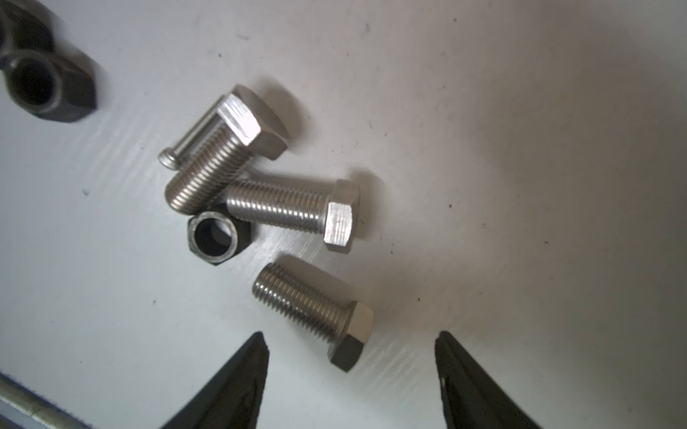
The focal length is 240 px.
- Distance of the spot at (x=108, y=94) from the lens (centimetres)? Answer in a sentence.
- The camera depth at the spot at (x=108, y=94) is 9.4 centimetres.
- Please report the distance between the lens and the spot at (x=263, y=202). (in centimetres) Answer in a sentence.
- The distance from the camera to the spot at (x=263, y=202) is 8.8 centimetres.
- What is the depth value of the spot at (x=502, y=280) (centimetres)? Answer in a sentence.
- From where the picture was taken, the spot at (x=502, y=280) is about 10.9 centimetres away.
